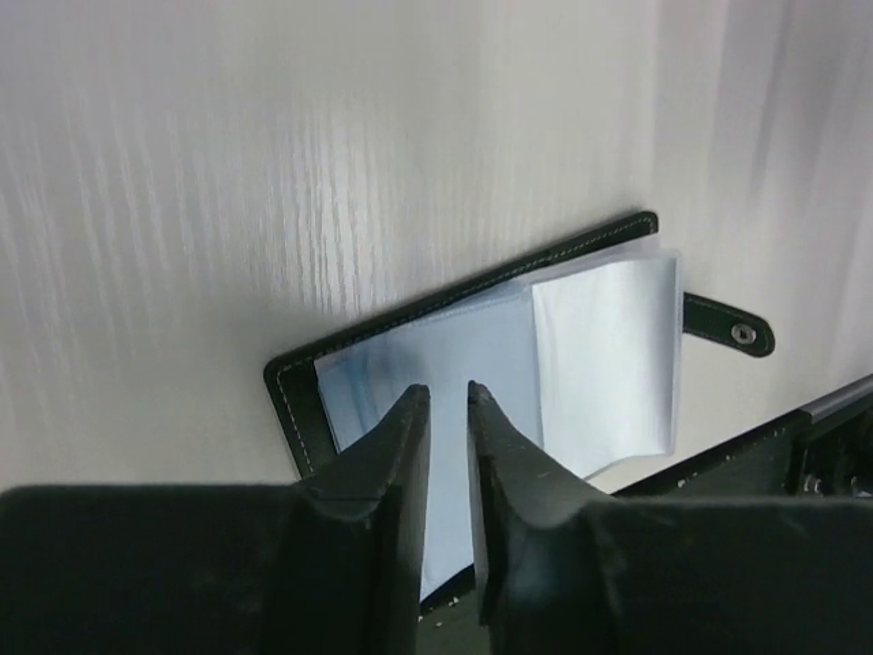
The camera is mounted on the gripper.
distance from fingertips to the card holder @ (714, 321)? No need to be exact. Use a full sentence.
The gap from the gripper tips to the card holder @ (714, 321) is around 14 cm.
